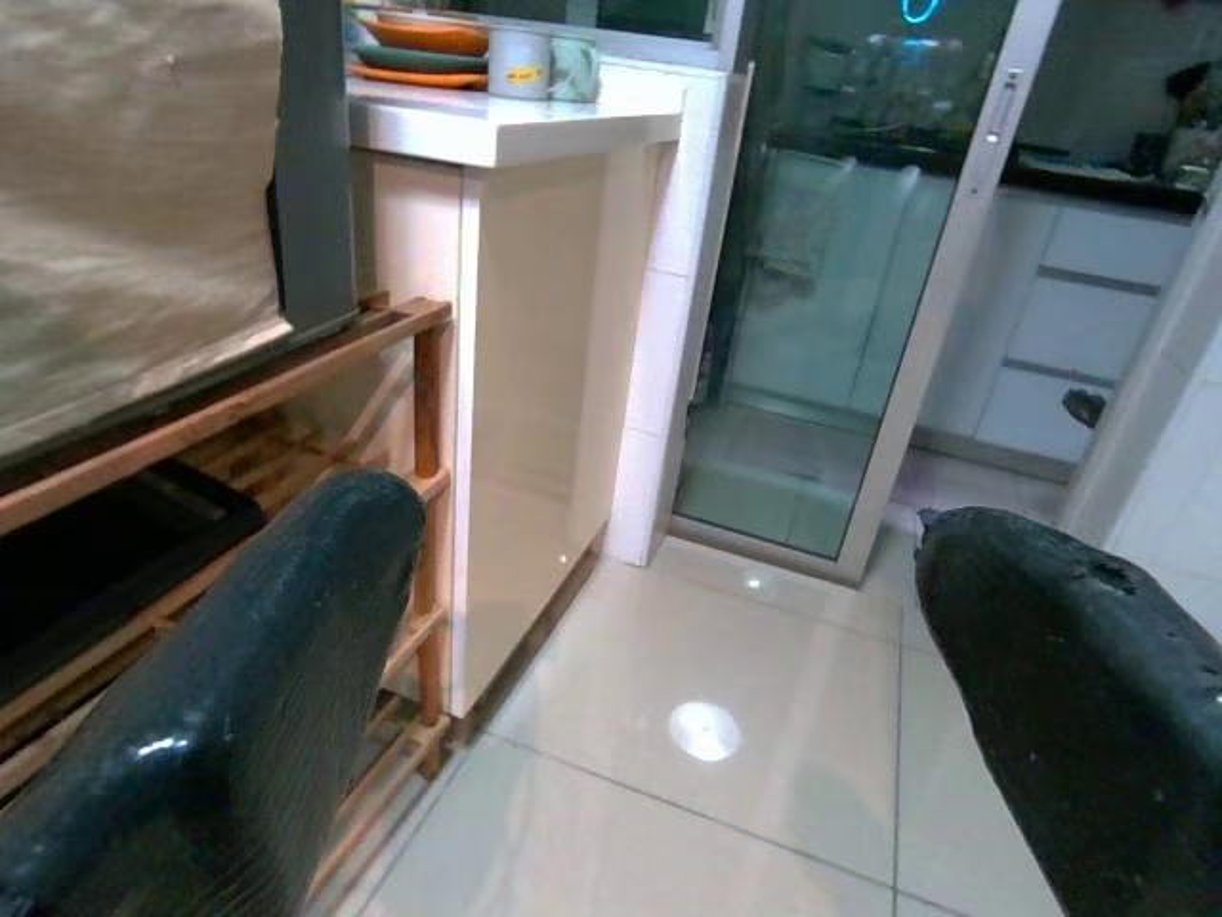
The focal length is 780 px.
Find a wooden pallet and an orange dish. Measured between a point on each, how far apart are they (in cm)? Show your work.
Wooden pallet: at (277, 457), depth ≈ 79.3 cm
Orange dish: at (451, 39), depth ≈ 95.1 cm
Difference across the image ≈ 53.3 cm
Depth difference = 95.1 − 79.3 = 15.8 cm
Total distance = √(difference across the image² + depth difference²) = √(53.3² + 15.8²) = 55.6 cm
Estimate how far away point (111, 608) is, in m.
0.52
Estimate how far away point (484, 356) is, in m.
0.77
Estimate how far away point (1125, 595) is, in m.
0.07
